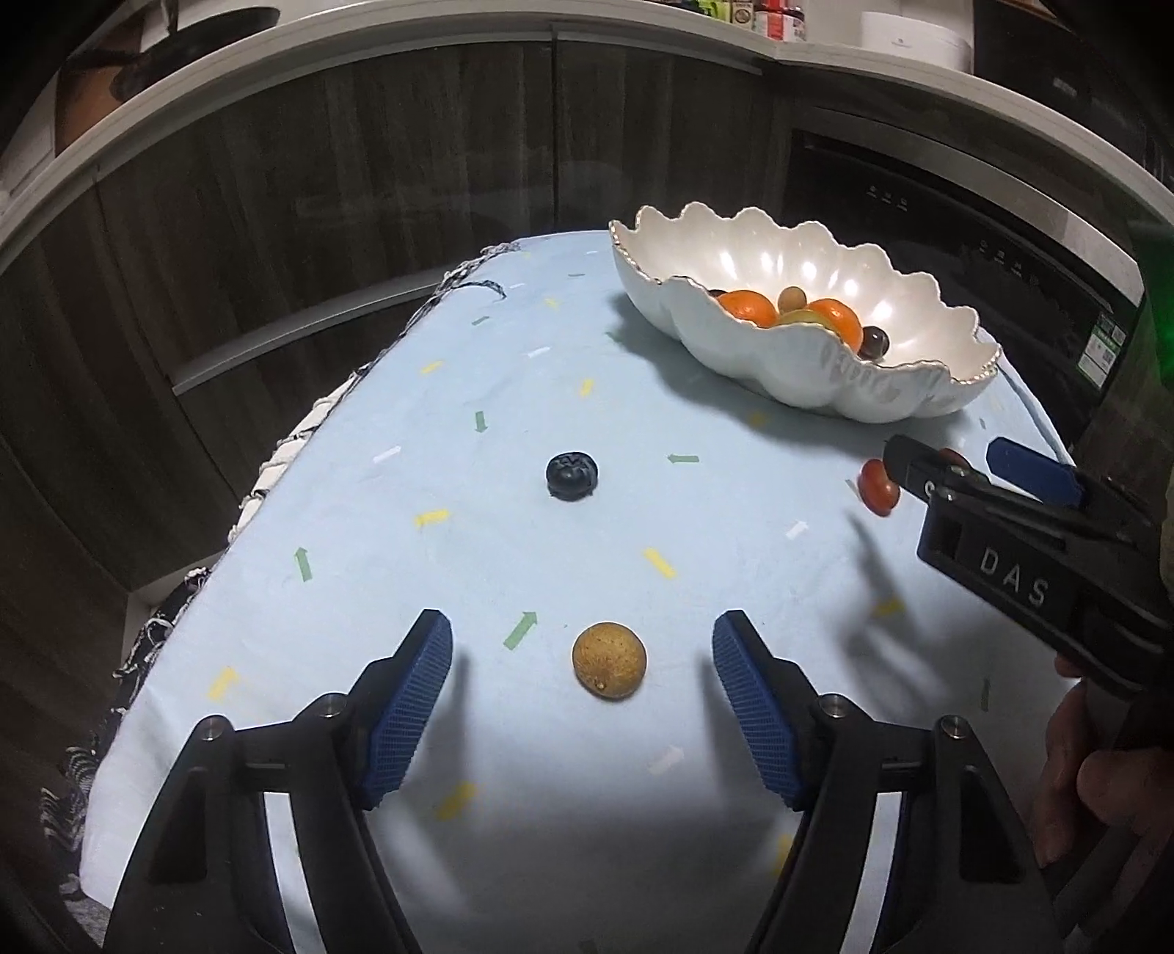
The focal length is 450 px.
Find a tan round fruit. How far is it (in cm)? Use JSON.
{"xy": [609, 657], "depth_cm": 12.6}
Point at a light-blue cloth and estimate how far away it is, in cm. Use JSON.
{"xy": [552, 820], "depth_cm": 10.6}
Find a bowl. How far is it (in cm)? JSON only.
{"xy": [776, 362], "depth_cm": 18.9}
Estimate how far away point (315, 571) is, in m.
0.161
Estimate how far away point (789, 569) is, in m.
0.165
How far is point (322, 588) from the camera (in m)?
0.156
